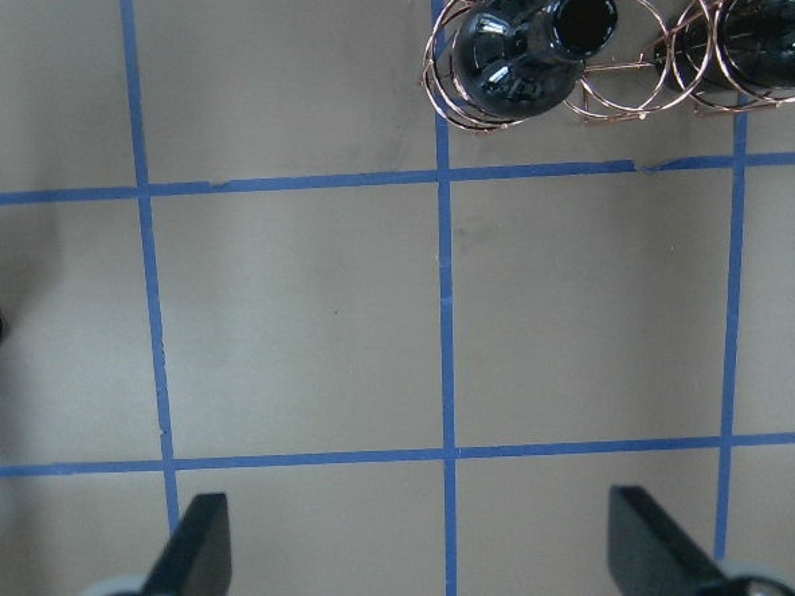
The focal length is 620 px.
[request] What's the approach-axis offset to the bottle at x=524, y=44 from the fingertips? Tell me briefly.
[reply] 143 mm ahead.
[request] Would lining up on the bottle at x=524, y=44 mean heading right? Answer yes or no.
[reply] Yes.
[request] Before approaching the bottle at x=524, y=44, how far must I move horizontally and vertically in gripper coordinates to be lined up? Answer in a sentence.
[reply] The gripper should go 60 mm to the right and 153 mm up.
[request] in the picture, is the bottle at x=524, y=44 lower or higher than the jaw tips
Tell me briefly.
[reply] The bottle at x=524, y=44 is higher in the picture.
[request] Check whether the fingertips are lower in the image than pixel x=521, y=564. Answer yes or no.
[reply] No.
